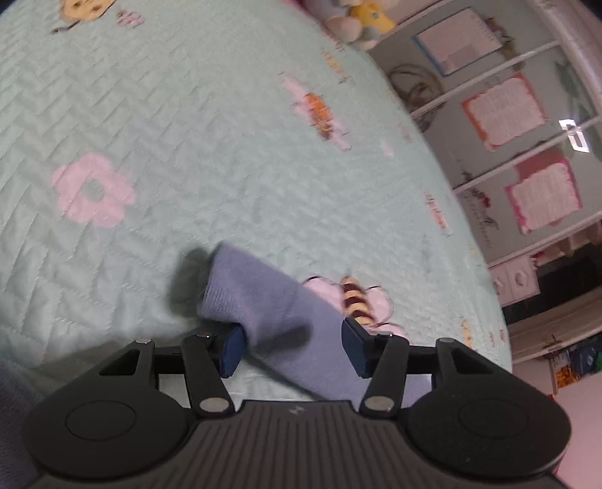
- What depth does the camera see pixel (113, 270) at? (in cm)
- 13.4 centimetres
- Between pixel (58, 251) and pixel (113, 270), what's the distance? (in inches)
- 1.4 inches
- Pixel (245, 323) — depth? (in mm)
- 165 millimetres
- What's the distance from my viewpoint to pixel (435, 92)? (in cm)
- 170.1 centimetres
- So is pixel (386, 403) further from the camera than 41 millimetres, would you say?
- yep
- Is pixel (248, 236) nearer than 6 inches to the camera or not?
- nope
